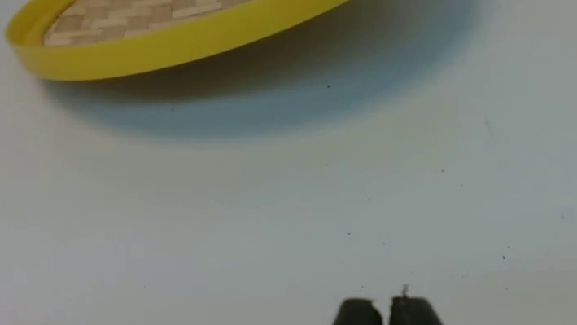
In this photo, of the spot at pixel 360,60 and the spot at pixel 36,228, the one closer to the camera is the spot at pixel 36,228.
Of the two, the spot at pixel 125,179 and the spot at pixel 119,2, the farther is the spot at pixel 119,2.
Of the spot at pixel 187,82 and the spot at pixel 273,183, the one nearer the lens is the spot at pixel 273,183.
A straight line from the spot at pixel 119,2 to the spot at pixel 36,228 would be 18 cm long.
